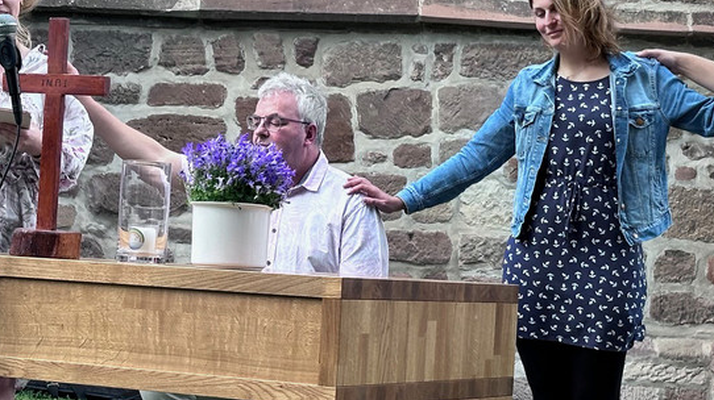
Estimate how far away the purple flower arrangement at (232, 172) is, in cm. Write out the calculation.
Endpoints: (187, 166), (292, 176)
Physical size ≈ 21.3 cm
Size in pixels = sqrt((292 - 187)^2 + (176 - 166)^2) = 105 px
Focal length ≈ 1430 px
Distance from the camera = focal length * physical size / size in pixels = 1430 * 21.3 / 105 = 290.1 cm
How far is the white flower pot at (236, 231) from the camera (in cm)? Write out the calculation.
Endpoints: (191, 233), (270, 233)
Physical size ≈ 15.6 cm
Size in pixels = 270 - 191 = 79 px
Distance from the camera = focal length * physical size / size in pixels = 1430 * 15.6 / 79 = 282.4 cm
